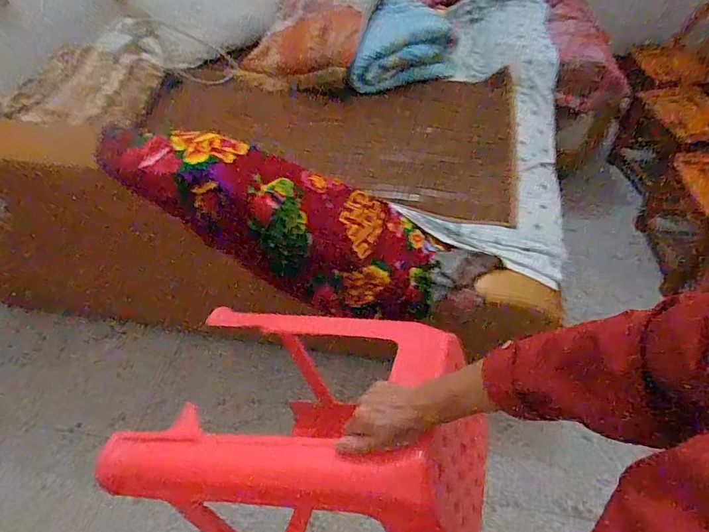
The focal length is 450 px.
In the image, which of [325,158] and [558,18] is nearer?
[325,158]

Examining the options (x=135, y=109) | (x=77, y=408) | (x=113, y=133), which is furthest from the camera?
(x=135, y=109)

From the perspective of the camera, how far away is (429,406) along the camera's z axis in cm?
51.1

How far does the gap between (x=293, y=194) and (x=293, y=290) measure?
0.818 feet

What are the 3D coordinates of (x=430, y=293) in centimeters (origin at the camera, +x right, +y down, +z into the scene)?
(19.3, 7.0, 113.6)

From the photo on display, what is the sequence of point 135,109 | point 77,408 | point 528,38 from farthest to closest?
point 528,38 > point 135,109 > point 77,408

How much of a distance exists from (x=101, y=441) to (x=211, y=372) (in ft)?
1.25

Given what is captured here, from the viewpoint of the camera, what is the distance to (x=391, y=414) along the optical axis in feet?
1.69

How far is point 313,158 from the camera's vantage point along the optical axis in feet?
5.19

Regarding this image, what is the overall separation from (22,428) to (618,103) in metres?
2.26

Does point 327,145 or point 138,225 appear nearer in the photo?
point 138,225

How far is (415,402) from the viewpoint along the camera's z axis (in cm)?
52.0

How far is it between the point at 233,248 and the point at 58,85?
108.7 cm

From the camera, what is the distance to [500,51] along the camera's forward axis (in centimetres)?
218.8

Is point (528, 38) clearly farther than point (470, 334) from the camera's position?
Yes

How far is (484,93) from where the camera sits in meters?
1.66

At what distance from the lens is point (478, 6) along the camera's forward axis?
1.99 m

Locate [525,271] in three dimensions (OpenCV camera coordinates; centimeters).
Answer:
(45.4, 1.5, 119.1)

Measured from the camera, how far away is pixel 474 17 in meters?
2.08

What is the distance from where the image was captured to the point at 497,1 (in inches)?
78.72

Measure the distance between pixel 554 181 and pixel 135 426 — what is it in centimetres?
158.5

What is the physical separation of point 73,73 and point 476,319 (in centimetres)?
162.9

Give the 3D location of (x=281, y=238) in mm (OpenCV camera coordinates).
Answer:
(-177, -67, 1092)
